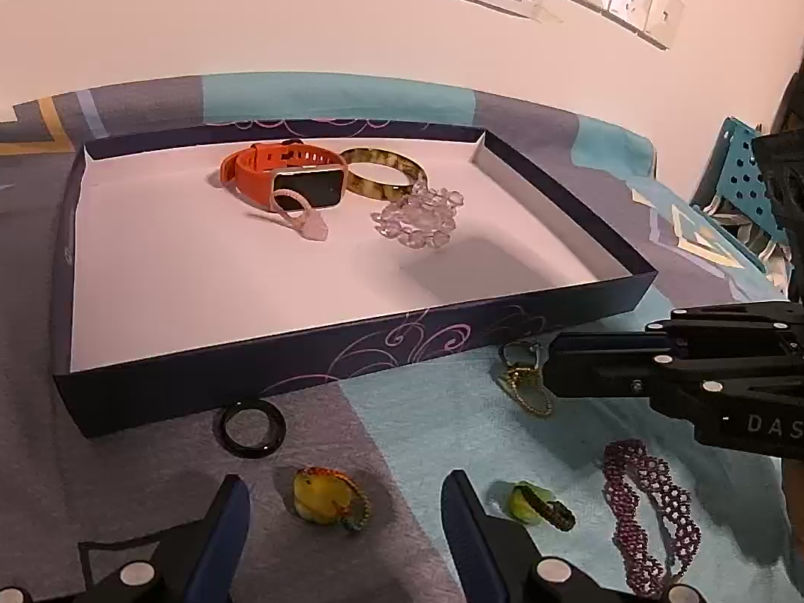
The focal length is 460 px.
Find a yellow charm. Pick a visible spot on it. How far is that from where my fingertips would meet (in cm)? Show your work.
Where the fingertips would meet: pixel (342, 486), depth ≈ 13.1 cm
Yellow charm: pixel (328, 496), depth ≈ 13.2 cm
Forward = object depth − fingertip depth = 13.2 − 13.1 = 0.1 cm
Right of the fingertips ≈ -0.4 cm
Down from the fingertips ≈ 0.4 cm
Total distance = √(forward² + right² + down²) = √(0.1² + (-0.4)² + 0.4²) = 0.6 cm
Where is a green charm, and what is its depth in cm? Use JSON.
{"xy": [522, 507], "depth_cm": 14.2}
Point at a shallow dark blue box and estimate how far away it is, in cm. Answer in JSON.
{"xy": [341, 362], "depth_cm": 16.3}
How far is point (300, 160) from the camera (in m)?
0.275
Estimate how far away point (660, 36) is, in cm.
38.4
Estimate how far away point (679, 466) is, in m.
0.170
